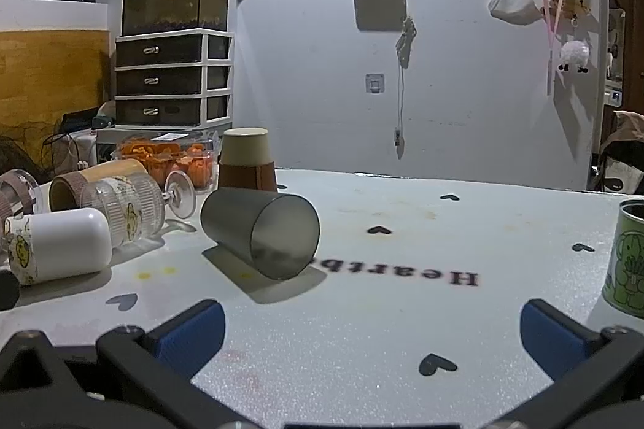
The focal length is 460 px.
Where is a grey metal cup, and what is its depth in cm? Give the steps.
Position in the image: (269, 230)
Endpoints: (239, 258), (283, 193)
Size in pixels = √((283 − 239)² + (258 − 193)²) = 78 px
Actual size ≈ 6.9 cm
Depth = focal length × actual size ÷ size in pixels = 460 × 6.9 ÷ 78 = 40.7 cm
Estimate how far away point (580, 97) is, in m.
1.217
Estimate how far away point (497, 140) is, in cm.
129.6
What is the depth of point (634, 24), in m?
2.943
